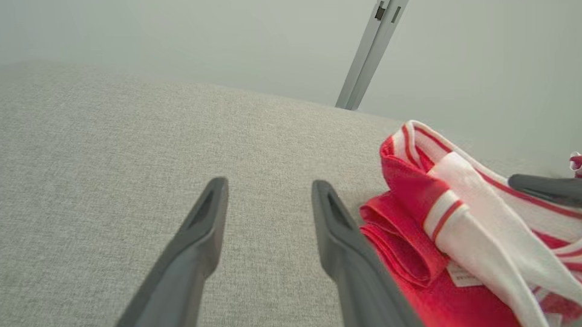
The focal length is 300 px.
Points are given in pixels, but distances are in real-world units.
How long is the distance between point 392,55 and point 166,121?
1.810 ft

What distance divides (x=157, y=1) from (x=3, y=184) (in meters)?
0.50

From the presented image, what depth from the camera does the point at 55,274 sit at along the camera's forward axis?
147 mm

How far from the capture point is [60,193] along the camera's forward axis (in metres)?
0.19

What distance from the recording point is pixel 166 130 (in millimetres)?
276

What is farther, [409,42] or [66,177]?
[409,42]

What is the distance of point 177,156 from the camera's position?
0.820 ft

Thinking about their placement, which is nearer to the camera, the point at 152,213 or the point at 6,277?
the point at 6,277

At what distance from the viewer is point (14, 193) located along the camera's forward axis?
176 millimetres

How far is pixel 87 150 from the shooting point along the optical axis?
226mm

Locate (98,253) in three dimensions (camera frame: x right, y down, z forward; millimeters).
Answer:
(-115, 54, 163)

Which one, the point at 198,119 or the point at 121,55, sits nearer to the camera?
the point at 198,119

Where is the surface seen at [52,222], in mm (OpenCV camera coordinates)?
(-152, 37, 169)

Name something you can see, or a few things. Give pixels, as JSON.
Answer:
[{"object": "garment", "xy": [417, 200]}]

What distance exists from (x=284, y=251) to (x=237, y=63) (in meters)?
0.53

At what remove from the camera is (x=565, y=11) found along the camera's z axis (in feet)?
2.15

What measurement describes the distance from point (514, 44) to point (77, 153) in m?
0.85

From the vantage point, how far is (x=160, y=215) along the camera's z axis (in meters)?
0.20
